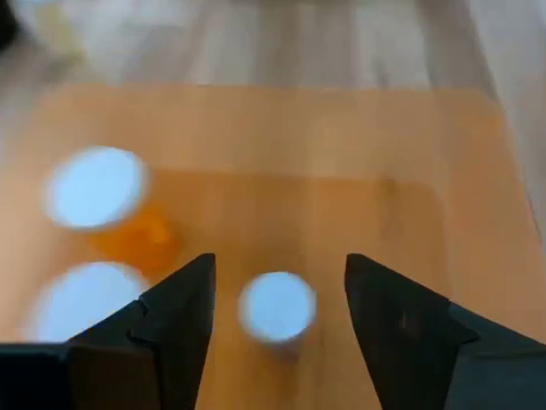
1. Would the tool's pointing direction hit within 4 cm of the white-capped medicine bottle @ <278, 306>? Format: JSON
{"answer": true}
